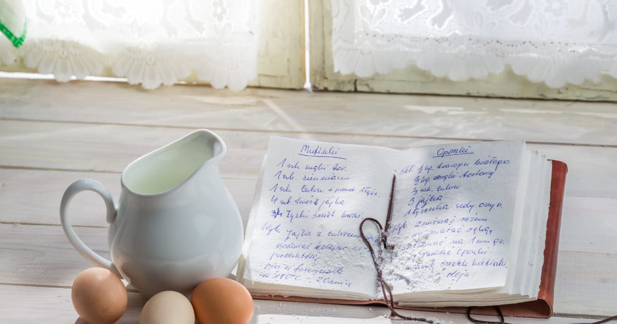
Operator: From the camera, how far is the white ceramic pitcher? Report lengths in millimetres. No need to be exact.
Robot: Approximately 757 millimetres.
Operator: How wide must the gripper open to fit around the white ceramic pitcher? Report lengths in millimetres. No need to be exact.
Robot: Approximately 147 millimetres.
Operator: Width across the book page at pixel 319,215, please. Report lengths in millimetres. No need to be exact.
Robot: Approximately 149 millimetres.
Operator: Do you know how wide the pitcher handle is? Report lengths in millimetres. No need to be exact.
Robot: Approximately 47 millimetres.
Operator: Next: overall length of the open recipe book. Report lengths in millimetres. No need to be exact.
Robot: Approximately 294 millimetres.
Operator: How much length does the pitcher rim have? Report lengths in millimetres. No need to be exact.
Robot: Approximately 99 millimetres.
